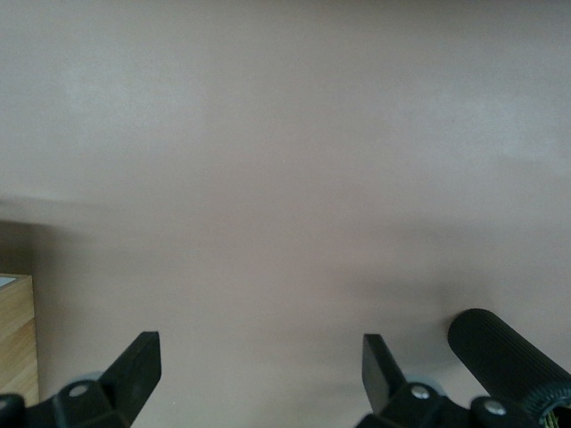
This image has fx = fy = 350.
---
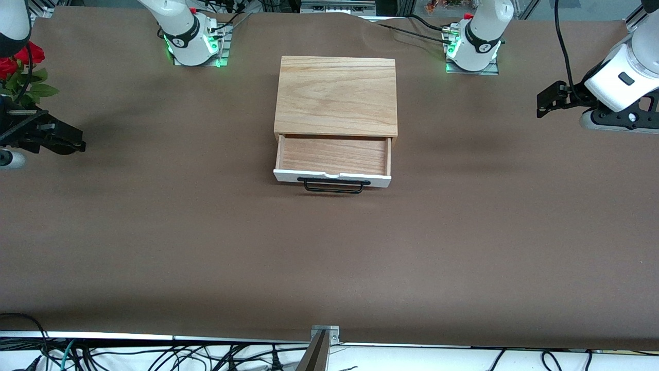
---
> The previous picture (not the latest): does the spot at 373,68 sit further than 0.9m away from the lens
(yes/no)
no
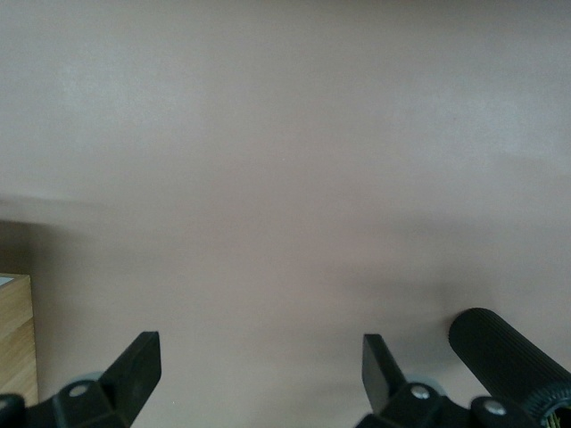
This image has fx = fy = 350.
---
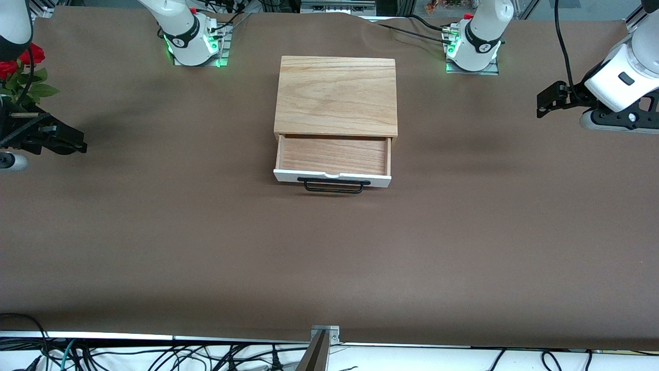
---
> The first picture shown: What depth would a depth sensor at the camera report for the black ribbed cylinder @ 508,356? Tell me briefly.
Approximately 0.464m.
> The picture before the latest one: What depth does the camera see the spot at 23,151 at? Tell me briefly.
0.513m from the camera.
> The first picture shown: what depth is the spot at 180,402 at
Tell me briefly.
0.610m from the camera.
